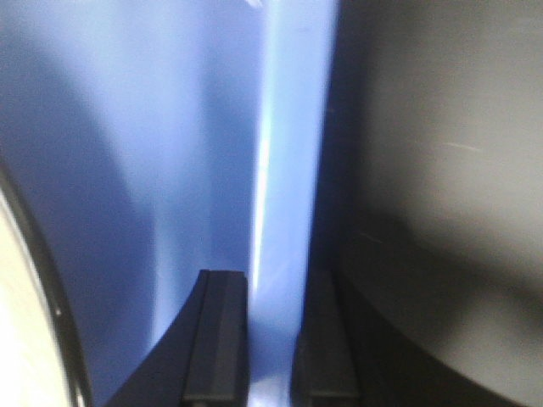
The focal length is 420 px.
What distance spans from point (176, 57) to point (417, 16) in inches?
2.69

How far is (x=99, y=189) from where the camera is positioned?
0.14 m

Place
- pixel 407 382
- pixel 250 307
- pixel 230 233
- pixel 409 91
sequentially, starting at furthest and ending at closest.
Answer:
pixel 230 233
pixel 409 91
pixel 250 307
pixel 407 382

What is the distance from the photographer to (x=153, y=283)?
0.477ft

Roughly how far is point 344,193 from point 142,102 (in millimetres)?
68

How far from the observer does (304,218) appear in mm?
88

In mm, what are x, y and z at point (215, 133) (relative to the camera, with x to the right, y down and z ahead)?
(-17, -18, 130)

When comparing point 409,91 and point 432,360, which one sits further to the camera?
point 409,91

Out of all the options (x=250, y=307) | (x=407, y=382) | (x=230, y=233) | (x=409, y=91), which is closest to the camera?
(x=407, y=382)

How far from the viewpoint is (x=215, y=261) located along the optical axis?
142 millimetres

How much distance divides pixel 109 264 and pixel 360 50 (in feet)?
0.34

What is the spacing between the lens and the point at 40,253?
95mm

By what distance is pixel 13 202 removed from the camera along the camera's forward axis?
0.308 feet

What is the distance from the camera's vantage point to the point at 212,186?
13.6 centimetres

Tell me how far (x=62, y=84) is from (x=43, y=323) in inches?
2.81

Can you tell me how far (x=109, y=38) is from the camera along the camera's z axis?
12.6 centimetres

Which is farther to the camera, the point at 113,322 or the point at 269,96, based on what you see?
the point at 113,322

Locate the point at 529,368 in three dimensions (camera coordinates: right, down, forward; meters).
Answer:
(0.071, 0.049, 0.116)

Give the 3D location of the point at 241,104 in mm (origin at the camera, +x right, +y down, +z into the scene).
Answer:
(-9, -25, 124)

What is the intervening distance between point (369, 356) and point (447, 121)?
6.7cm

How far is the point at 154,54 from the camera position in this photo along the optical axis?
0.414ft

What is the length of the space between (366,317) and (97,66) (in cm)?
10.5

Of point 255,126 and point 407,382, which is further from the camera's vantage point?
point 255,126
